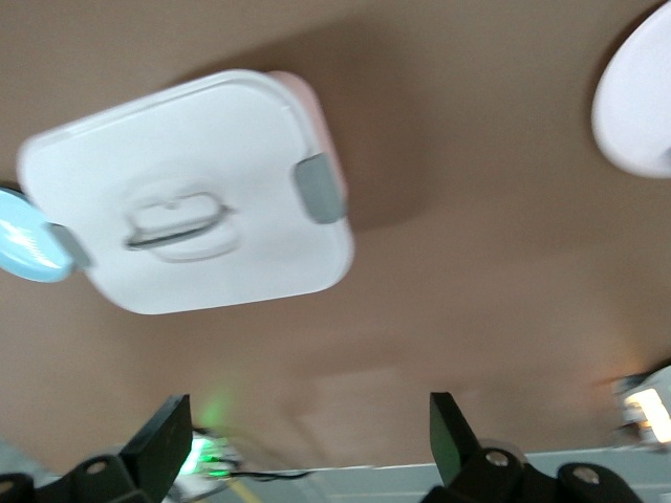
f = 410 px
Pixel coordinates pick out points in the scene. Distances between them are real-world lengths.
**Question:** I'd like to know the distance between the spot at pixel [40, 433] and the spot at pixel [179, 356]. A rough figure will do.
**Answer:** about 70 cm

**Question:** How far is the spot at pixel [641, 435] to the spot at pixel [206, 206]? A rough figure will do.
**Answer:** about 83 cm

**Question:** How far does the spot at pixel [307, 99] lie from the point of view of this shot? A rough figure will do.
**Answer:** about 45 cm

**Question:** How far does the spot at pixel [206, 206] lie from the point of view of this shot? A rough figure will do.
**Answer:** about 41 cm

**Question:** depth check: the spot at pixel [40, 433] vs the spot at pixel [179, 356], which is farther
**Answer:** the spot at pixel [40, 433]

**Question:** From this vantage point, how far off is the spot at pixel [391, 23]? A rough figure will do.
**Answer:** about 42 cm

**Question:** Which lies at the greater depth: the spot at pixel [641, 435] or the spot at pixel [605, 110]?
**Answer:** the spot at pixel [641, 435]

